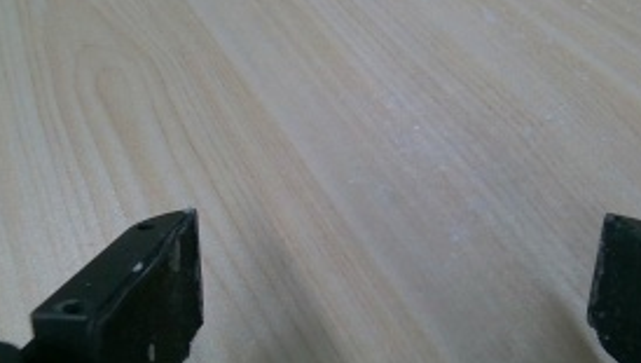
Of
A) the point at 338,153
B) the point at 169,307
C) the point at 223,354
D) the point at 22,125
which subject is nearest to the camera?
the point at 169,307

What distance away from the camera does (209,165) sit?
0.457ft

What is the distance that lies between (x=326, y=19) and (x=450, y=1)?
0.04 metres

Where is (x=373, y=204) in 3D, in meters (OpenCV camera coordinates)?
(0.013, 0.006, 0.126)

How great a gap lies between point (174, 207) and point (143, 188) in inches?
0.44

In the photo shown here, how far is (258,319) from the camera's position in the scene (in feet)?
0.38

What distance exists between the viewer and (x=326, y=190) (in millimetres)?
130

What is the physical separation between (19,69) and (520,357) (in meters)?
0.17

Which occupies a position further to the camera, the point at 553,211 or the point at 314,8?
the point at 314,8

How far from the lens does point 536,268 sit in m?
0.11

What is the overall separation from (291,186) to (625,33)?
0.10 m

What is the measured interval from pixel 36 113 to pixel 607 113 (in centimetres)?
16.2

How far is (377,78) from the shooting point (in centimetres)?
14.5

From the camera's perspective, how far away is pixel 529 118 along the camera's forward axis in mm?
131

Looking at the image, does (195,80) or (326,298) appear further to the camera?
(195,80)

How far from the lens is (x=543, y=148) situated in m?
0.13

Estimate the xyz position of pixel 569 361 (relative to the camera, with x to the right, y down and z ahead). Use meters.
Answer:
(0.052, 0.038, 0.102)

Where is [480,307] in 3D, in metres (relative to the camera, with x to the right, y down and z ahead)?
(0.036, 0.028, 0.110)

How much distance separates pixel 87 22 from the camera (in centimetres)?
17.4

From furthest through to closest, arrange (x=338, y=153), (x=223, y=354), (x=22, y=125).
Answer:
(x=22, y=125) → (x=338, y=153) → (x=223, y=354)

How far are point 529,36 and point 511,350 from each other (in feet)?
0.29

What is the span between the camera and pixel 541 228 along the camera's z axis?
0.383 feet

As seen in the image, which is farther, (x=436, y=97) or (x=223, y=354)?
(x=436, y=97)
